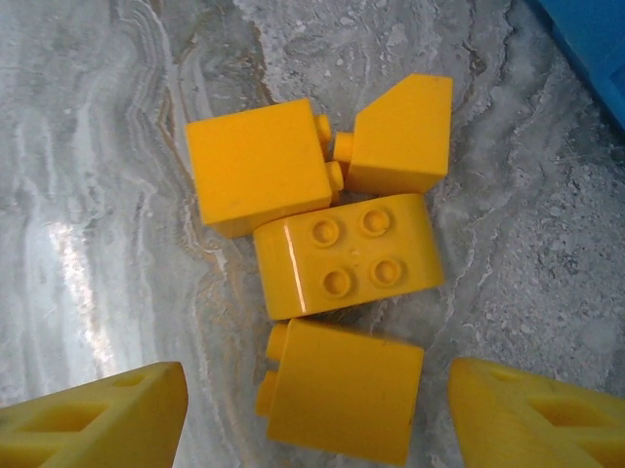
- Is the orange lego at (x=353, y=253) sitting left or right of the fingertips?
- Right.
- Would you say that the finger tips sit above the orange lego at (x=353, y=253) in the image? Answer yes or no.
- No.
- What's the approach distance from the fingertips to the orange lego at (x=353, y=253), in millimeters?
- About 36 mm.
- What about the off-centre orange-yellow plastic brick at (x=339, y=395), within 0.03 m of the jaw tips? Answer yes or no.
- Yes.
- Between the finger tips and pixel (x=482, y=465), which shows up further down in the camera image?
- Pixel (x=482, y=465).
